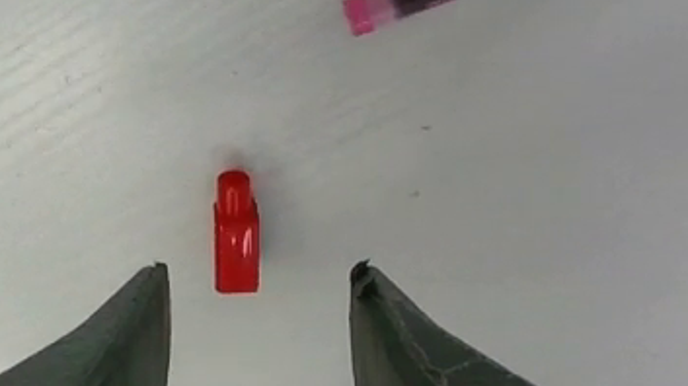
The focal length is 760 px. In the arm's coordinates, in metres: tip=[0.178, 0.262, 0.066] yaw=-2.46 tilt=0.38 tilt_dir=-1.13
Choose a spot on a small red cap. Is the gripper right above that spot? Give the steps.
Small red cap: pixel (236, 232)
Spot straight below the gripper: (239, 141)
Gap right in the picture ~ -0.001 m
Gap up in the picture ~ -0.022 m
Picture right, in the arm's axes = (cos(yaw), sin(yaw)) = (cos(-2.46), sin(-2.46)) = (-0.777, -0.630)
Picture up, in the arm's axes = (-sin(yaw), cos(yaw)) = (0.630, -0.777)
Move = gap right * picture right + gap up * picture up = -0.001 * (-0.777, -0.630) + (-0.022) * (0.630, -0.777) = (-0.013, 0.018) m
Goal = tip + move = (0.178, 0.262) + (-0.013, 0.018) = (0.165, 0.280) m
Length of the move = sqrt((-0.013)**2 + 0.018**2) = 0.022 m
Lined up (within 0.02 m)? 0.022 >= 0.02, so no
